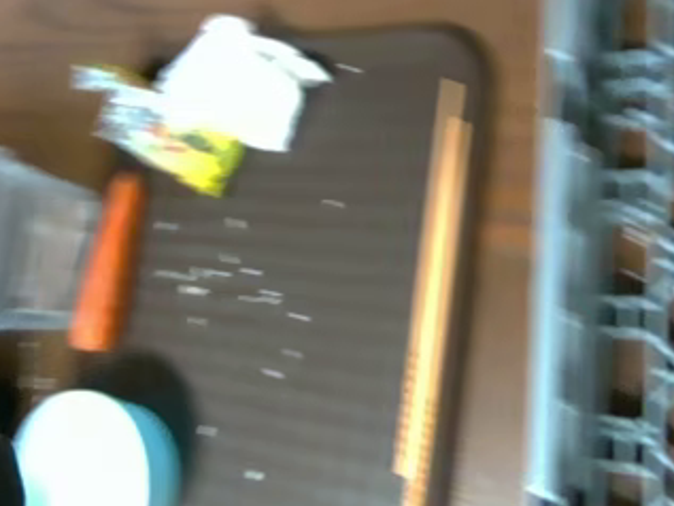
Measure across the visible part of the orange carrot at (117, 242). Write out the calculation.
True size ~ 13.4 cm
Endpoints: (89, 350), (135, 175)
Size in the image = sqrt((135 - 89)**2 + (350 - 175)**2) = 181 px
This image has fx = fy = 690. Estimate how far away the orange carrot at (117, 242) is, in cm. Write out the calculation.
Distance = focal length * true size / size in the image = 690 * 13.4 / 181 = 51.1 cm
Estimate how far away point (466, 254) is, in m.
0.409
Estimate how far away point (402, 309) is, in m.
0.422
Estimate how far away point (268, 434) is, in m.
0.448
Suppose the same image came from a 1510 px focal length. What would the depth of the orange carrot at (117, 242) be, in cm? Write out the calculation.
Distance = focal length * true size / size in the image = 1510 * 13.4 / 181 = 111.8 cm
